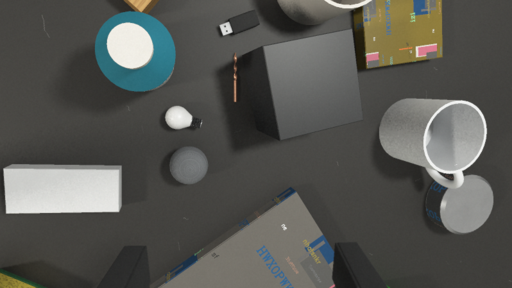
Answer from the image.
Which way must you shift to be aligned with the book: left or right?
right
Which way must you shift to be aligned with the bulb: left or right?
left
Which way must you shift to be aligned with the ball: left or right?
left
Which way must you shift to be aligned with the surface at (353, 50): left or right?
right
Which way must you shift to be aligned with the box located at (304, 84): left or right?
right
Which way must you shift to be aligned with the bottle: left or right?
left
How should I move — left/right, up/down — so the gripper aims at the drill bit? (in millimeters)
4 left; 53 up
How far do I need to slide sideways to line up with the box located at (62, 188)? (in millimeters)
187 left
